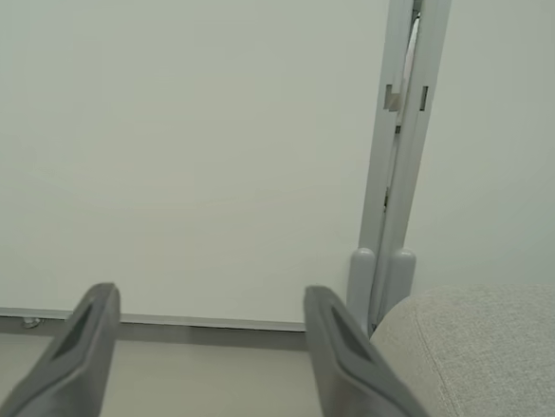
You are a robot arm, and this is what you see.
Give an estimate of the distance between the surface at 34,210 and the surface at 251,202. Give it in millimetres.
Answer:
Around 395 millimetres, point to point.
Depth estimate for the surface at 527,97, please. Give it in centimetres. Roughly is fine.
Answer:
The depth is 75 centimetres.
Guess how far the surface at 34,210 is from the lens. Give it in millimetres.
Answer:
Estimated at 794 millimetres.
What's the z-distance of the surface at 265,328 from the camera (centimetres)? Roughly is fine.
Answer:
I'd say 88 centimetres.
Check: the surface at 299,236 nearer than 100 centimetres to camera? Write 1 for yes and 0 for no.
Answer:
1
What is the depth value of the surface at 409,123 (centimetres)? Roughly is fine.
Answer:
77 centimetres, roughly.
